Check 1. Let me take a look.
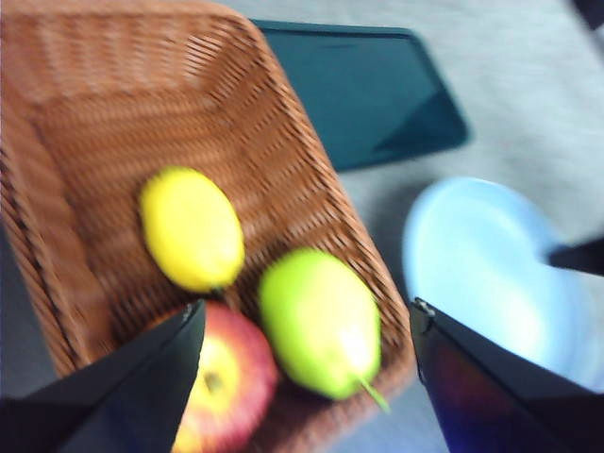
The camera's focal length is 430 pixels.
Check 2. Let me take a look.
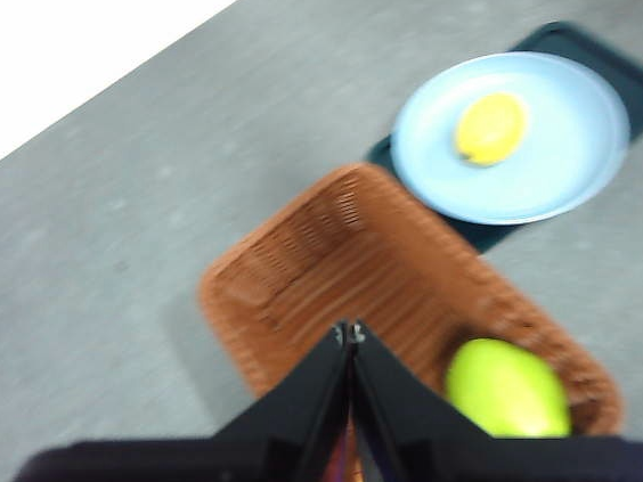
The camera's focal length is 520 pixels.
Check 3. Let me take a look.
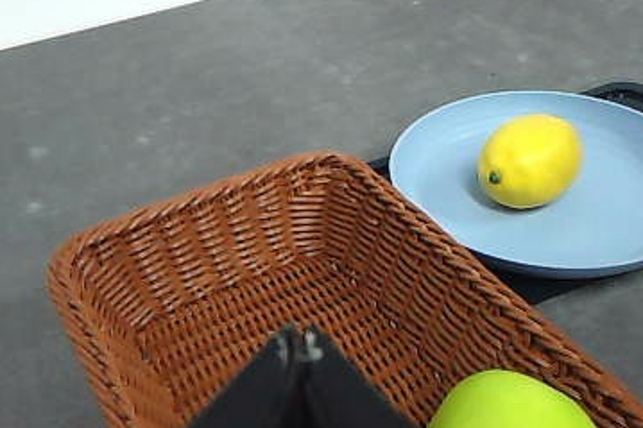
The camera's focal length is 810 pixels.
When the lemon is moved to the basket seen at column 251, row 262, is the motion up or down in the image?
down
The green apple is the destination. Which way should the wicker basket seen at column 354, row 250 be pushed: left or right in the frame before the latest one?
right
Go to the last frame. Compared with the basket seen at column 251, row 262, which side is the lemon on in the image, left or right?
right
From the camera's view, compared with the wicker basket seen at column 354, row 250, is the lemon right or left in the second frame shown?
right
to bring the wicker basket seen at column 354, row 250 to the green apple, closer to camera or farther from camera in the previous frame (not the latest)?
closer
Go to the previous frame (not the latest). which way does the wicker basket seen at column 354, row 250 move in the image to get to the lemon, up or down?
up
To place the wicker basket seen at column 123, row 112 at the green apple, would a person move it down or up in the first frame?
down
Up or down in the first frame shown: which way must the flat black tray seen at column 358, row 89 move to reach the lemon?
down
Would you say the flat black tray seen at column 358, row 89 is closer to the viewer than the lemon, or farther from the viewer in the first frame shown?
farther
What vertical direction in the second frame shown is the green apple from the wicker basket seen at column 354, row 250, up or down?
down
